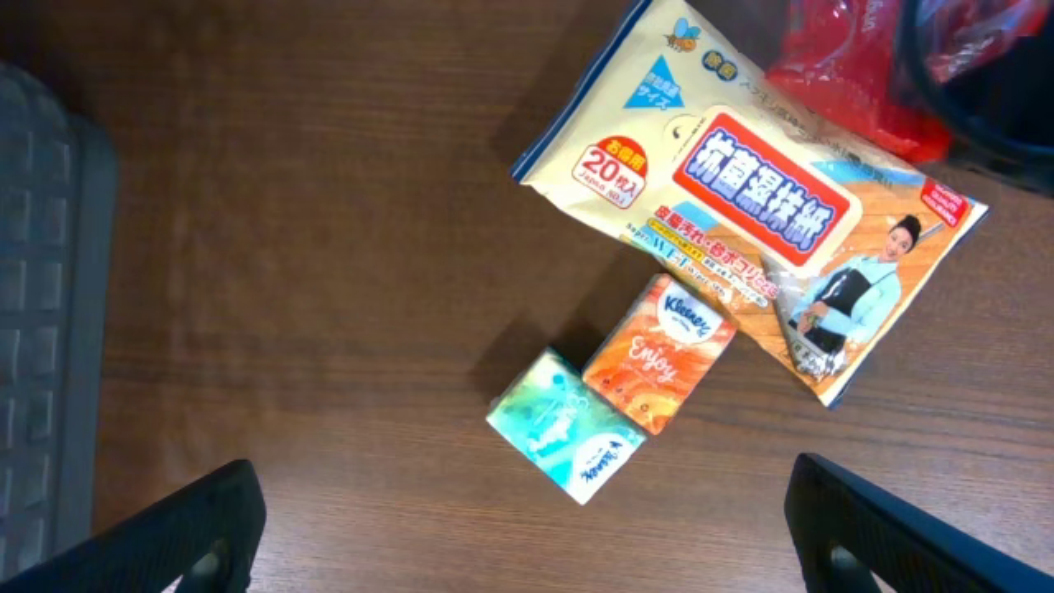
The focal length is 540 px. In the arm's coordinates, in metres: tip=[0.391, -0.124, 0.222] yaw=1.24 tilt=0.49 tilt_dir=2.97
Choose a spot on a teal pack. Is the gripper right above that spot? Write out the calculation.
Teal pack: pixel (550, 417)
Where the gripper would land: (556, 370)
Offset right in the picture ~ -0.003 m
Offset up in the picture ~ -0.025 m
Picture right, in the arm's axes = (cos(yaw), sin(yaw)) = (cos(1.24), sin(1.24)) = (0.325, 0.946)
Picture up, in the arm's axes = (-sin(yaw), cos(yaw)) = (-0.946, 0.325)
Move = offset right * picture right + offset up * picture up = -0.003 * (0.325, 0.946) + (-0.025) * (-0.946, 0.325) = (0.023, -0.011) m
Goal = tip + move = (0.391, -0.124) + (0.023, -0.011) = (0.414, -0.135) m
Length of the move = sqrt(0.023**2 + (-0.011)**2) = 0.025 m
Lined up (within 0.02 m)? 0.025 >= 0.02, so no
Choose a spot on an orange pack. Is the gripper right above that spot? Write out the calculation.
Orange pack: pixel (664, 346)
Where the gripper would land: (556, 370)
Offset right in the picture ~ 0.058 m
Offset up in the picture ~ 0.015 m
Picture right, in the arm's axes = (cos(yaw), sin(yaw)) = (cos(1.24), sin(1.24)) = (0.325, 0.946)
Picture up, in the arm's axes = (-sin(yaw), cos(yaw)) = (-0.946, 0.325)
Move = offset right * picture right + offset up * picture up = 0.058 * (0.325, 0.946) + 0.015 * (-0.946, 0.325) = (0.005, 0.060) m
Goal = tip + move = (0.391, -0.124) + (0.005, 0.060) = (0.396, -0.064) m
Length of the move = sqrt(0.005**2 + 0.060**2) = 0.060 m
Lined up (within 0.02 m)? 0.060 >= 0.02, so no
